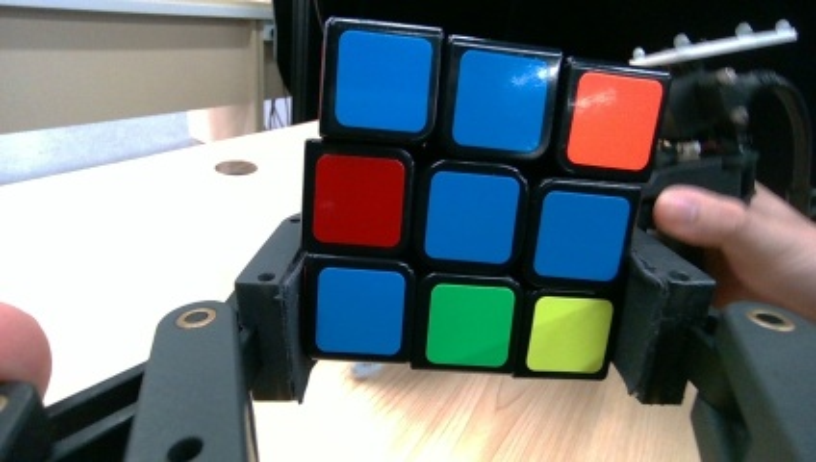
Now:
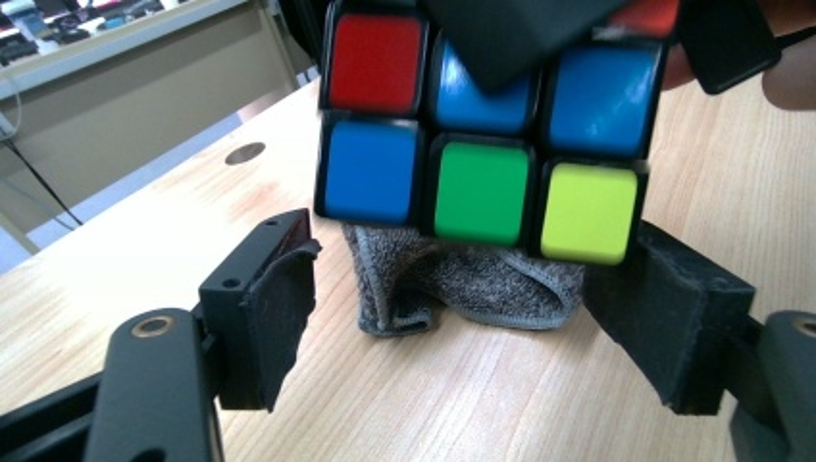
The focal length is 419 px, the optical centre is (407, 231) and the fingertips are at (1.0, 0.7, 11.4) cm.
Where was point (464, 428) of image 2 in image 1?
[448, 456]
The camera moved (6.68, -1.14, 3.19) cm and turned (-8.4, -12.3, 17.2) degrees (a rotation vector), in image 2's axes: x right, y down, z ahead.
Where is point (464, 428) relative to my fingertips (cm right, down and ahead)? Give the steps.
Match in image 1: (448, 456)
Lens distortion: small
With the camera's turn undone = (448, 456) rotated by (8.4, 12.3, -17.2) degrees = (592, 359)
Parallax in x = 592 - 464 = 128 px
Pixels from centre = 592 - 407 = 185 px
Depth = (focal length · move right - pixels from centre · move ahead) / parallax = (419 · 6.68 - 185 · 3.19) / 128 = (2798.92 - 590.15) / 128 = 2208.77 / 128 = 17.3 cm
Right of the camera = (x - centre x) · depth / focal length = (464 - 407) · 17.3 / 419 = 2.4 cm
Down from the camera = (y - centre y) · depth / focal length = (428 - 231) · 17.3 / 419 = 8.1 cm
Offset = (right, down, depth) - fingertips = (2.4, 8.1, 17.3) - (1.0, 0.7, 11.4) = (1.4, 7.4, 5.9) cm
Is that point where the fingertips would close? no
